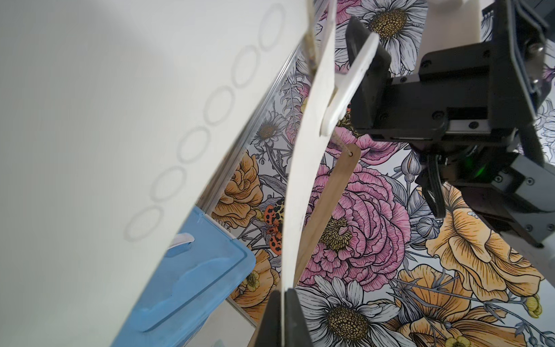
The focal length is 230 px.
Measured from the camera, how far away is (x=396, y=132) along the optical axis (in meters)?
0.190

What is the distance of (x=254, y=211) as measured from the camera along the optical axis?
2.329 ft

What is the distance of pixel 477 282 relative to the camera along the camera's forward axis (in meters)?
0.520

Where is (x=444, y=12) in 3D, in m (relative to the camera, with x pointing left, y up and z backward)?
(-0.144, 0.129, -0.191)

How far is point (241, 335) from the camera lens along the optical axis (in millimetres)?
542

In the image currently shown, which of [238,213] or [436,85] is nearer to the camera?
[436,85]

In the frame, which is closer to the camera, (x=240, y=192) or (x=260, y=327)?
(x=260, y=327)

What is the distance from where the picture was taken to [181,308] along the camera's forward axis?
11.24 inches

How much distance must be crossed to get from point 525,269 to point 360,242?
1.180 feet

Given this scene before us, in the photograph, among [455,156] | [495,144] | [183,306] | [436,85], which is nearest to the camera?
[495,144]

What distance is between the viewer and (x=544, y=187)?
19.4cm

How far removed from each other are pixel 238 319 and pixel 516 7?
26.61 inches

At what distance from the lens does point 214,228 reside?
20.35 inches

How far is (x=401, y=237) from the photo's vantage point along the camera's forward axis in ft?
1.896

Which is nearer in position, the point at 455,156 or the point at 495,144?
the point at 495,144

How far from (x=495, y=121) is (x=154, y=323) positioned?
0.346 m

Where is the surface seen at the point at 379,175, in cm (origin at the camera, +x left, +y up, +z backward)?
(-27.8, -0.5, -60.6)

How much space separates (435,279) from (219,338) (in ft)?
1.746

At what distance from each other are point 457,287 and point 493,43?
61.8cm

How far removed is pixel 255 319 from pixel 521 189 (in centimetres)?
69.0

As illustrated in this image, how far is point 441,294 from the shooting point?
1.776ft

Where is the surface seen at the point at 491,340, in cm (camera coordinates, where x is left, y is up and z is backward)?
(-49.7, -36.3, -50.4)

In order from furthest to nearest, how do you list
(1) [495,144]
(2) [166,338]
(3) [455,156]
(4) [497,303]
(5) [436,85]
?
(4) [497,303] > (2) [166,338] > (3) [455,156] > (5) [436,85] > (1) [495,144]
